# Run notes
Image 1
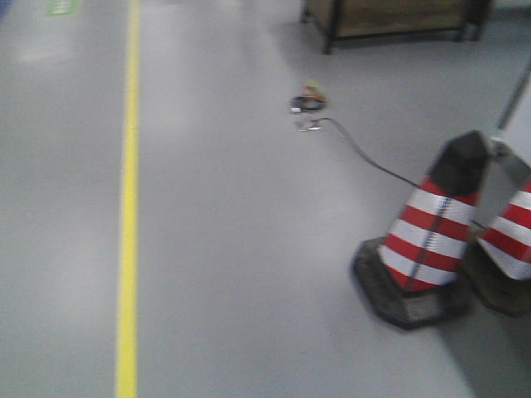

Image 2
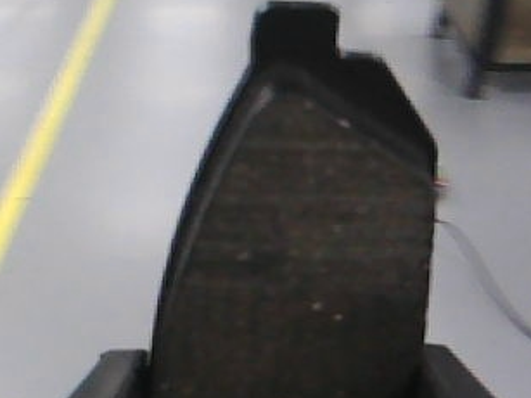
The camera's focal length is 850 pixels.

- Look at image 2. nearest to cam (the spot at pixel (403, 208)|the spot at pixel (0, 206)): the spot at pixel (403, 208)
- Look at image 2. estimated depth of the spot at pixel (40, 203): 7.2ft
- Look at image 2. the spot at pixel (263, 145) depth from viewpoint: 0.4ft
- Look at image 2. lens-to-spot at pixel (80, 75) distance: 9.7ft
